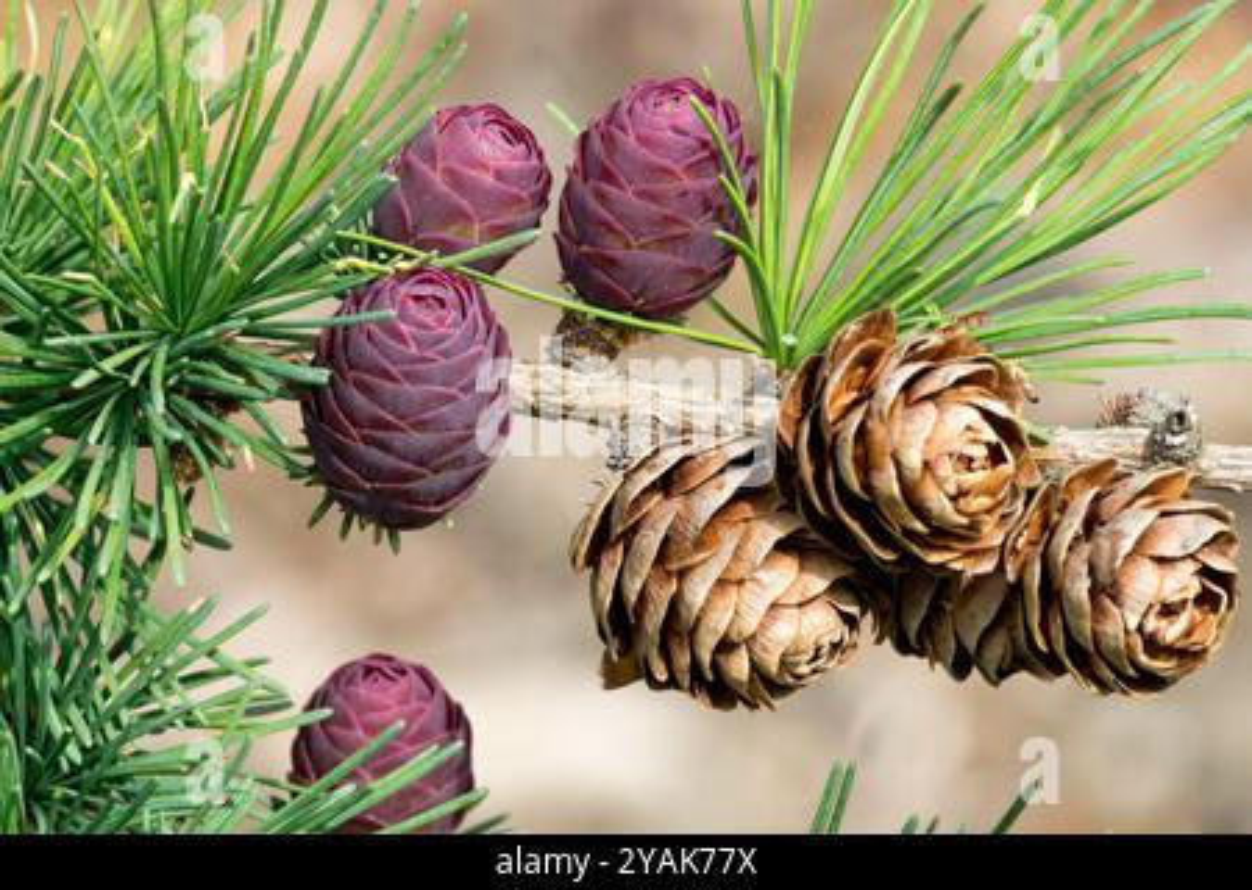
I'd like the distance from the camera to the purple cone at (410,401).
A: 49.4 cm
B: 31.1 cm
C: 19.6 cm
B
dist the open brown cone at (1086,588) to the surface at (513,204)?
A: 6.4 cm
B: 3.3 cm
A
Depth reading at the open brown cone at (1086,588)?
A: 16.9 cm
B: 31.8 cm
C: 59.8 cm
B
distance from camera to the surface at (1072,638)?
A: 5.6 cm
B: 32.1 cm
C: 17.9 cm
D: 10.0 cm
B
Give me the depth of the surface at (532,396).
A: 90.4 cm
B: 54.5 cm
C: 32.8 cm
C
how far is the surface at (332,387) from the purple cone at (410,401) in real life
0.8 cm.
